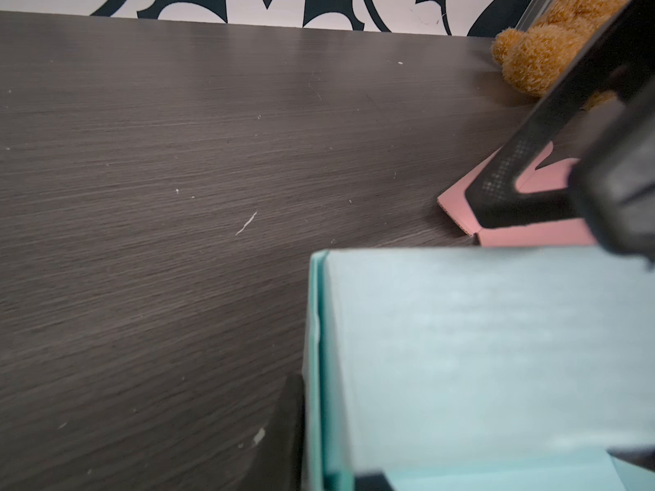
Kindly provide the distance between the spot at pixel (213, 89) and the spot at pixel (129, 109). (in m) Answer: 0.080 m.
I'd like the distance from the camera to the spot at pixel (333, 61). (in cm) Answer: 36.1 cm.
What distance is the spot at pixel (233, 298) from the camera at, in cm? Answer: 15.8 cm.
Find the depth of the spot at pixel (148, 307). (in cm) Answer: 14.4 cm.
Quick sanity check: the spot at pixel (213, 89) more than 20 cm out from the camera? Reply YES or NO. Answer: YES.
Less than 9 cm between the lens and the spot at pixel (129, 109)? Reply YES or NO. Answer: NO.
